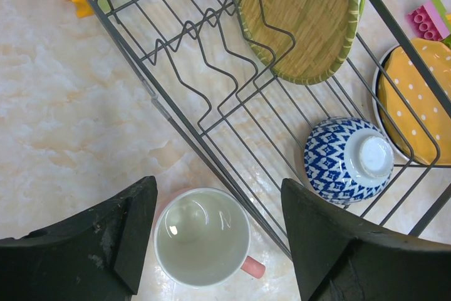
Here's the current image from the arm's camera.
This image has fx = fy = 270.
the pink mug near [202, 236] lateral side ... left
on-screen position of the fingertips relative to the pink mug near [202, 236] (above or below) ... above
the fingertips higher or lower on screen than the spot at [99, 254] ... higher
